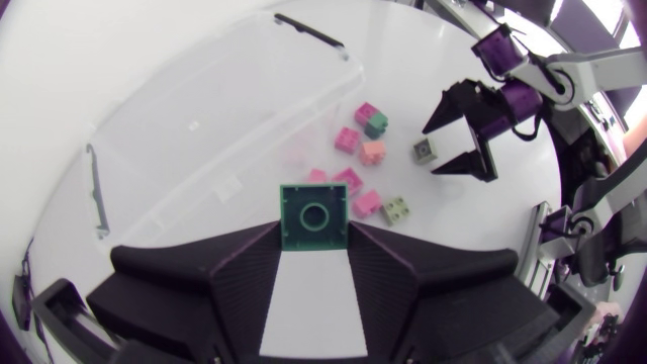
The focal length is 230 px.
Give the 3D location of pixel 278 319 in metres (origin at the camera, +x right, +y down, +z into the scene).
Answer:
(-0.045, 0.195, 0.240)

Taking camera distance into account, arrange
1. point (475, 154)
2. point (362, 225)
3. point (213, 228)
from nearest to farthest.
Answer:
point (362, 225) → point (475, 154) → point (213, 228)

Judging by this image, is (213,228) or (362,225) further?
(213,228)

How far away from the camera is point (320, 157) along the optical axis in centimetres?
34.5

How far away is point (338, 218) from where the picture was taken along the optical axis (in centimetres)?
10.4

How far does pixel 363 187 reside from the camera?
0.322 metres

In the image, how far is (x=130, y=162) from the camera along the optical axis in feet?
1.135

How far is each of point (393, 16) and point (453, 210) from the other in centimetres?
59.9

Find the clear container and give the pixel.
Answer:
(202, 131)

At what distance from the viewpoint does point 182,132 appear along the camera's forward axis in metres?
0.373

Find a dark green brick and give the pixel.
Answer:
(314, 214)

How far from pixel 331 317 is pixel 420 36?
2.219 feet

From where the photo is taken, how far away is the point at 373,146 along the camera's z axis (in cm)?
31.8

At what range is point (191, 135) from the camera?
36.9cm

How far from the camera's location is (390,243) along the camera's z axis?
0.065 m

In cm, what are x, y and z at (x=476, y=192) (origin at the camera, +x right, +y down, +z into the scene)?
(27.2, 4.7, 31.3)

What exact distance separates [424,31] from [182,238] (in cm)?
76.5

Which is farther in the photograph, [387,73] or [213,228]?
[387,73]

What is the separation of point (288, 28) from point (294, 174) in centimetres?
19.9
